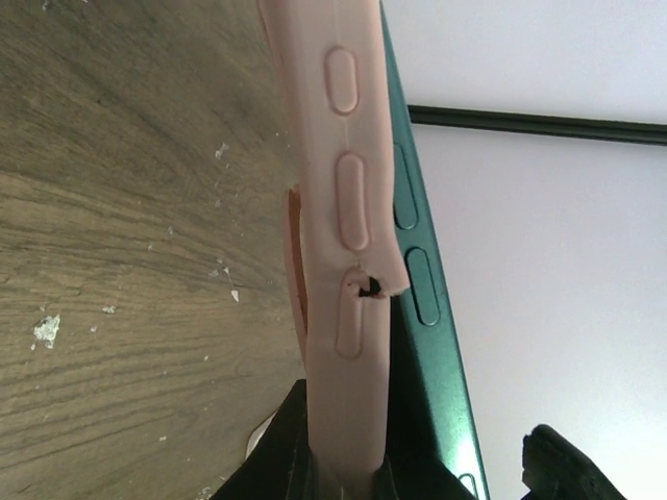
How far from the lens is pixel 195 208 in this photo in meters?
0.346

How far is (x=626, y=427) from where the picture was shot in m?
0.700

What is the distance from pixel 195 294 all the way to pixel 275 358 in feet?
0.749

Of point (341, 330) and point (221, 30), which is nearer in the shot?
point (341, 330)

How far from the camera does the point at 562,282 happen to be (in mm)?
768

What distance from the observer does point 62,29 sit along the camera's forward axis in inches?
8.46

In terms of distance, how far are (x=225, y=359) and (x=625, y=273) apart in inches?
28.38

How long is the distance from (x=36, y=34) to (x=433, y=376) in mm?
254

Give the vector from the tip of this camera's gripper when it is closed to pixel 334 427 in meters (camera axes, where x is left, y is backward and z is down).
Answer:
(0.001, 0.039, -0.011)

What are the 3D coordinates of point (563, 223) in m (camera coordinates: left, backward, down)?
(-0.437, -0.785, -0.058)

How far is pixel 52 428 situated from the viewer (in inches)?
9.92

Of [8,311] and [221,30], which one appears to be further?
[221,30]

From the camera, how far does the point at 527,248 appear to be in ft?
2.609

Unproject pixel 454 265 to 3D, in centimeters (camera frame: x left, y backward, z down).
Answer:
(-23.7, -82.6, 2.3)

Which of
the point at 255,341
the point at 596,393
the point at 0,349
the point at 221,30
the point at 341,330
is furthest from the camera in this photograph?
the point at 596,393

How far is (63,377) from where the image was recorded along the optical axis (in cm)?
25.3

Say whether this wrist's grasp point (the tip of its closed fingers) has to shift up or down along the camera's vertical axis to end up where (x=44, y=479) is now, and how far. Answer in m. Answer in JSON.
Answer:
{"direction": "down", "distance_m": 0.107}

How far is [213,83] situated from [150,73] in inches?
2.74

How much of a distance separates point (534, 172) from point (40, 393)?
84.8 centimetres

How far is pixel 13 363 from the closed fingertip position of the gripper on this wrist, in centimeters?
22.0

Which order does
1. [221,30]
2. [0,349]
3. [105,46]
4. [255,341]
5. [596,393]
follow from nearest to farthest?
[0,349] < [105,46] < [221,30] < [255,341] < [596,393]

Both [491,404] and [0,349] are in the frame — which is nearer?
[0,349]

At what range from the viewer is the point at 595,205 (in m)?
0.774

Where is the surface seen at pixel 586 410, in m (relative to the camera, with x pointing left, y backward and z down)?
(-0.444, -0.721, 0.281)

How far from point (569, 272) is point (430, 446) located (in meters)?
0.823

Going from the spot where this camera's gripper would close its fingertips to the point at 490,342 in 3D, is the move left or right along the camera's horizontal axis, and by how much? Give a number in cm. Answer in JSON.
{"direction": "right", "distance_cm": 29.4}

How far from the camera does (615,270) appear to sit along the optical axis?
746 millimetres
